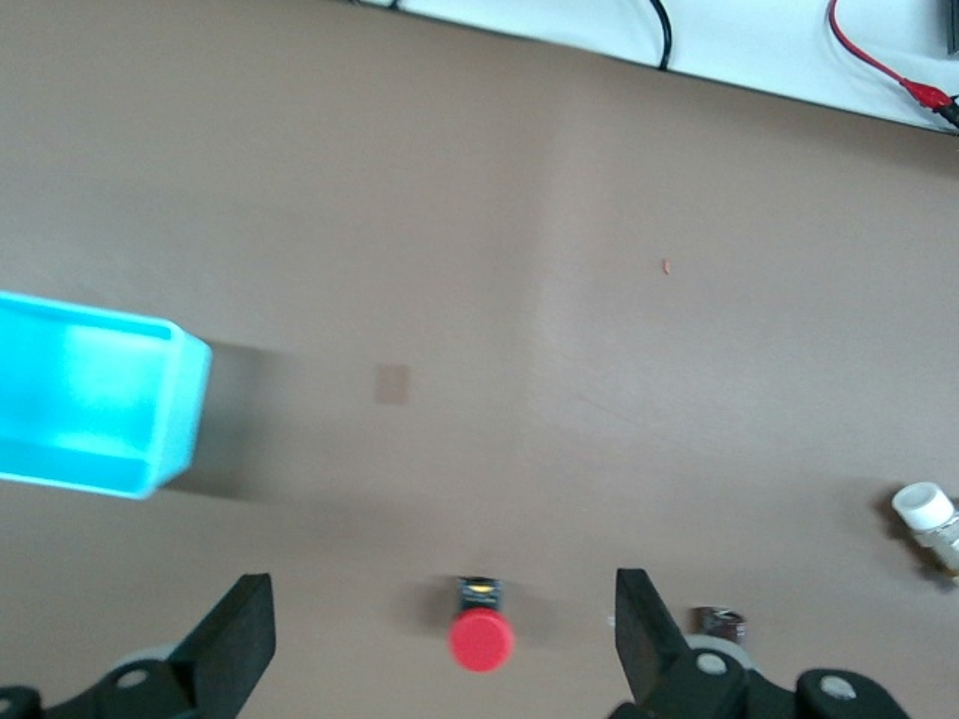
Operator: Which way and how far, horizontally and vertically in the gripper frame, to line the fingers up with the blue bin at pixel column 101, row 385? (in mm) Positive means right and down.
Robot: (-265, -26)
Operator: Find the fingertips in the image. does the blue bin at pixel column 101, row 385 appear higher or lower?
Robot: higher
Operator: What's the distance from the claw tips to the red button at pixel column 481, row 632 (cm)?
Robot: 22.2
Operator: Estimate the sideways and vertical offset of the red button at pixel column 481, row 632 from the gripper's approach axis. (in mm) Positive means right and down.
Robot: (8, 121)
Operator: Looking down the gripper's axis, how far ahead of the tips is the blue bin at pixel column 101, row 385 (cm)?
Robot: 25.2
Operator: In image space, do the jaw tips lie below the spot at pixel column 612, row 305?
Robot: yes
